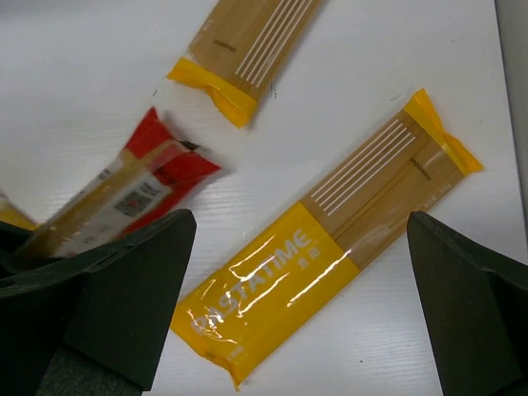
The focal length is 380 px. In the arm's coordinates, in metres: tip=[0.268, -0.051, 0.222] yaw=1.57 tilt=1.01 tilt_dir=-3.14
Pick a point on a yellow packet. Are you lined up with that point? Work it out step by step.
Yellow packet: pixel (325, 250)
Going straight down, the gripper lands at: (310, 221)
Gap right in the image ~ 0.013 m
Gap up in the image ~ -0.025 m
Image right, in the arm's axes = (cos(yaw), sin(yaw)) = (cos(1.57), sin(1.57)) = (0.001, 1.000)
Image up, in the arm's axes = (-sin(yaw), cos(yaw)) = (-1.000, 0.001)
Move = gap right * image right + gap up * image up = 0.013 * (0.001, 1.000) + (-0.025) * (-1.000, 0.001) = (0.025, 0.013) m
Target = tip + move = (0.268, -0.051) + (0.025, 0.013) = (0.293, -0.038) m
Distance to move = sqrt(0.025**2 + 0.013**2) = 0.028 m
Lined up (within 0.02 m)? 0.028 >= 0.02, so no
